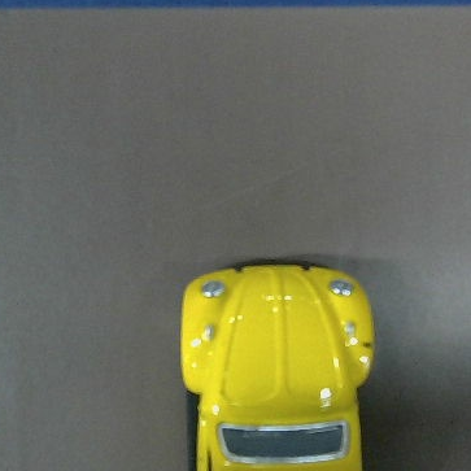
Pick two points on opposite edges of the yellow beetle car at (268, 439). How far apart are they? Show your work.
Physical size ≈ 3.8 cm
Endpoints: (196, 439), (360, 439)
Size in pixels = 360 - 196 = 164 px
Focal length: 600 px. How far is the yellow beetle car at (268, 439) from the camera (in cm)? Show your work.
Distance from the camera = focal length · physical size / size in pixels = 600 · 3.8 / 164 = 13.9 cm
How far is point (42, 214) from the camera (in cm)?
16.6
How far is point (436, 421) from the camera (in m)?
0.178
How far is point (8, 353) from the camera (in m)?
0.172
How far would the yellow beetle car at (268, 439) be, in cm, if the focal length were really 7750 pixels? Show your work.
Distance from the camera = focal length · physical size / size in pixels = 7750 · 3.8 / 164 = 179.6 cm
